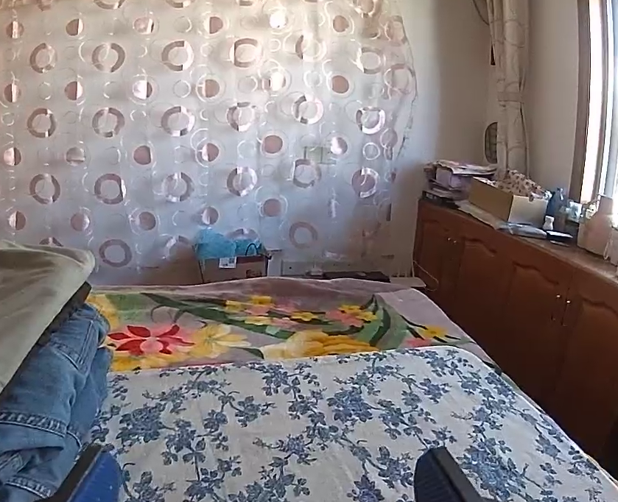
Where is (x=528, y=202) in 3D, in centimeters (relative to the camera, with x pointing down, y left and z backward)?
(-24.4, -94.7, -180.3)

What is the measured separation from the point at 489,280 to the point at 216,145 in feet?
4.53

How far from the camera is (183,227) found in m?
2.13

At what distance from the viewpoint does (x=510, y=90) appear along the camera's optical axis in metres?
2.03

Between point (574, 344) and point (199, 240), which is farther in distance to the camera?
point (199, 240)

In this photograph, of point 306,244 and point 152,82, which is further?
point 306,244

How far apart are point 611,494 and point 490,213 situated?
1.73 m

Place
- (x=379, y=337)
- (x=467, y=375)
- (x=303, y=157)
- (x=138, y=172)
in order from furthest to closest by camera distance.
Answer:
(x=303, y=157) → (x=138, y=172) → (x=379, y=337) → (x=467, y=375)

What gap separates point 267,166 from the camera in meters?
2.18

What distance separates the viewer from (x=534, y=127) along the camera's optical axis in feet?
6.79

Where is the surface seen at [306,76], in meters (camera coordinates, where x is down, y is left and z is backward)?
(-0.858, 0.001, -2.101)

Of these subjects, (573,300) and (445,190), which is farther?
(445,190)

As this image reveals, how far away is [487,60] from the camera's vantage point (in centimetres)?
234.9

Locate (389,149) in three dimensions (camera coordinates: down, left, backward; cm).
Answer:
(-52.9, -41.4, -228.2)

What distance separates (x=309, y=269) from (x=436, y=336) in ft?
3.71

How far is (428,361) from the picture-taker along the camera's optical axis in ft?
1.92

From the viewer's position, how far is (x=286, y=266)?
230.9 cm

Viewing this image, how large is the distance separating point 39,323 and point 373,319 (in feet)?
3.85

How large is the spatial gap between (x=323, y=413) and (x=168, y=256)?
1.82m

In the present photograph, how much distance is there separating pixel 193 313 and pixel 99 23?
1.47m

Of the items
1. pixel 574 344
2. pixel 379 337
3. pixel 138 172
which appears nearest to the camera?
pixel 379 337

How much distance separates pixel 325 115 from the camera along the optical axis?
2171mm

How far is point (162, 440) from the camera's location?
38.9cm
